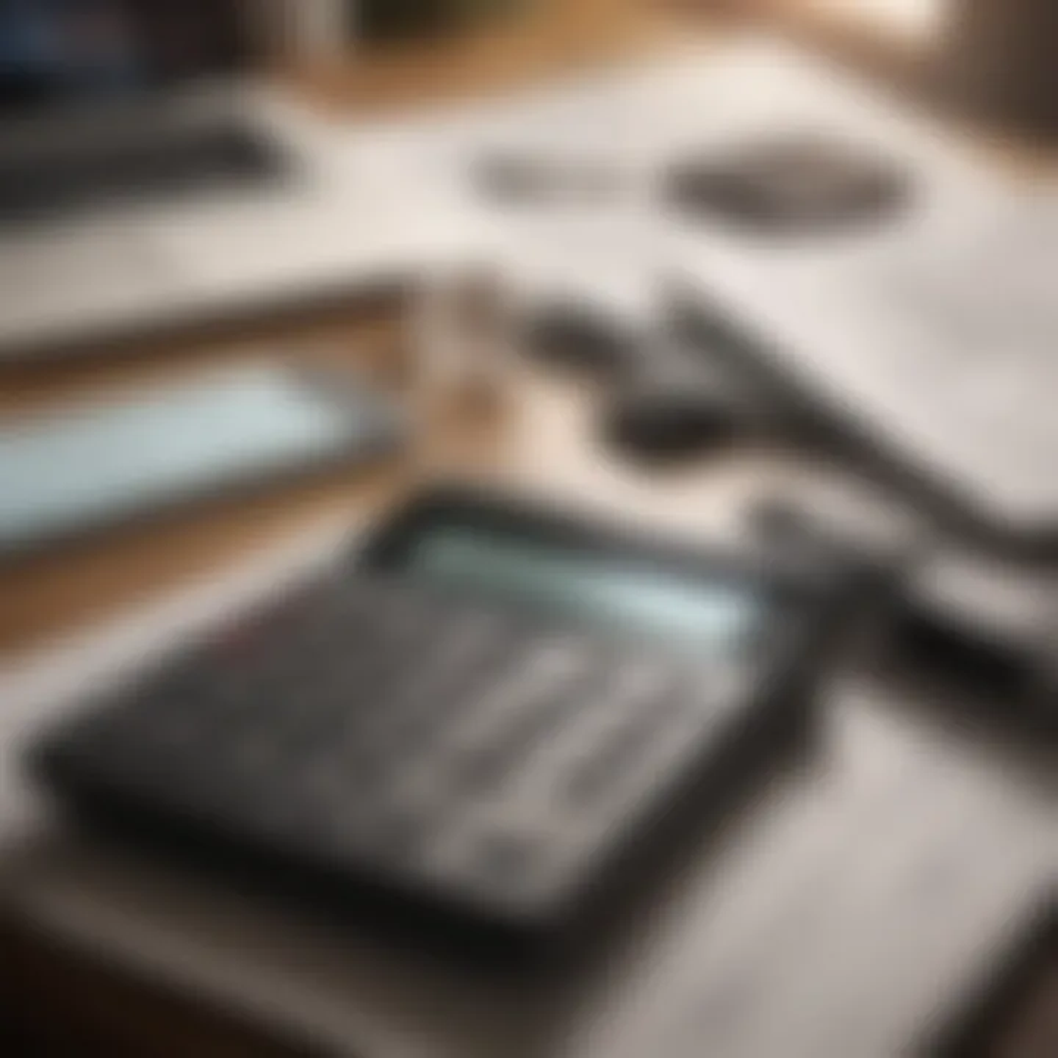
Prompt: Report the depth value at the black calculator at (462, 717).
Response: I'd say 64.3 cm.

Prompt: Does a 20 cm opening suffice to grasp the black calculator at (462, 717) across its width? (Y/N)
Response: Y

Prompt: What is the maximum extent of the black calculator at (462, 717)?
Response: Around 15.5 cm, longest side.

